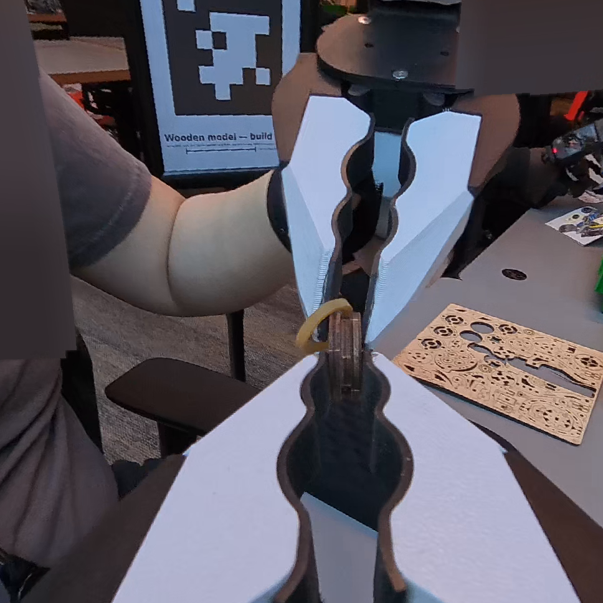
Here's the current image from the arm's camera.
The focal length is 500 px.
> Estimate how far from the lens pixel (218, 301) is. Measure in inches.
18 in
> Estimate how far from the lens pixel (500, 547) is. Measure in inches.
3 in
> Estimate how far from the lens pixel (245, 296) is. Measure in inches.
18 in
